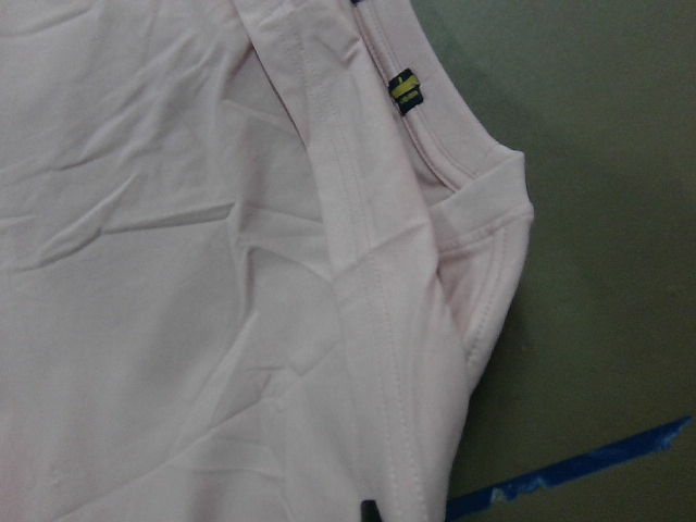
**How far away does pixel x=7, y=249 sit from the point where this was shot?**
Roughly 0.258 meters from the viewpoint.

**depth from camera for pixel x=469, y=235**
Around 0.203 meters.

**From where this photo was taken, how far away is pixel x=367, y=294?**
Somewhere near 0.191 meters.

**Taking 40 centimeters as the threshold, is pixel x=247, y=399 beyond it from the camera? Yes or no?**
no

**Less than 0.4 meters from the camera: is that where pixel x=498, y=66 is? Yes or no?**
yes

